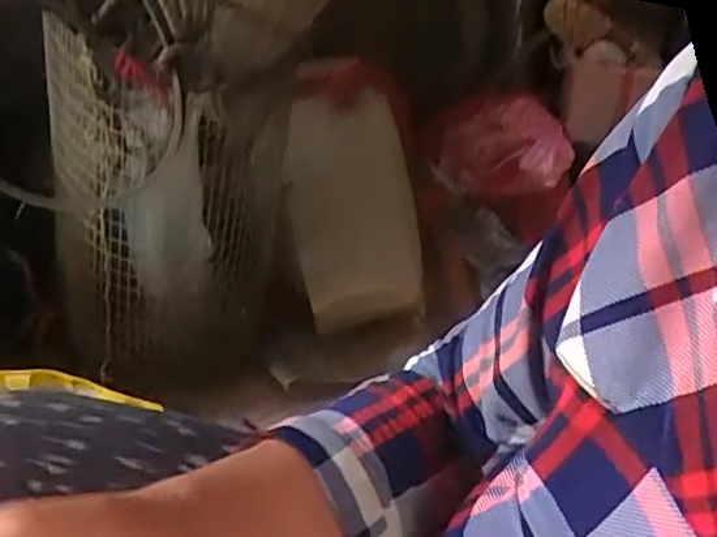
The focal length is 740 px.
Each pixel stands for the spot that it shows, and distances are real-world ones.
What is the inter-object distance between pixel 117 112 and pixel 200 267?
22.3 cm

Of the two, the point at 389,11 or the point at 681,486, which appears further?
the point at 389,11

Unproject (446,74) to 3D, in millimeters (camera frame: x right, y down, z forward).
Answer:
(179, -394, 1495)

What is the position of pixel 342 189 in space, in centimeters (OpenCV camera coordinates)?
(-2.5, -11.9, 111.2)

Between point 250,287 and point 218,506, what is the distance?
0.711m

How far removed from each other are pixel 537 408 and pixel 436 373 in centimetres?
7.8

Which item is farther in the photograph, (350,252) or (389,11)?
(389,11)

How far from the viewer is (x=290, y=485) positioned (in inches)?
12.87

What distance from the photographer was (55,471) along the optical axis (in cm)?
45.2

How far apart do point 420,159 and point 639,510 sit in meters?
1.165

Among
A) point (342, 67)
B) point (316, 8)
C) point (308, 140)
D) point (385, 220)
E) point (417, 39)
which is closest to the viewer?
point (316, 8)

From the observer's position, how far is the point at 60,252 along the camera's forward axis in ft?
2.905

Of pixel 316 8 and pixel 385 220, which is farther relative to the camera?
pixel 385 220

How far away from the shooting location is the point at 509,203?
1359 mm

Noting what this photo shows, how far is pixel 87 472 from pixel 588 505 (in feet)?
1.007

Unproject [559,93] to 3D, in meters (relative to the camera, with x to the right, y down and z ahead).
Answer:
(0.380, -0.331, 1.388)

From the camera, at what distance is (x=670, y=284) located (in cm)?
25.8

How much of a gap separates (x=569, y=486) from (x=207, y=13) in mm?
561

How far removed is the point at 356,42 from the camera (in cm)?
116.2

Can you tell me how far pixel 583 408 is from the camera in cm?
27.9

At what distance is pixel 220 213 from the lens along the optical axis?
0.855 meters

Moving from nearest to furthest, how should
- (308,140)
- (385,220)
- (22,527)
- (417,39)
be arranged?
1. (22,527)
2. (308,140)
3. (385,220)
4. (417,39)

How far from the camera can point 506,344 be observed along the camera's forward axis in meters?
0.350
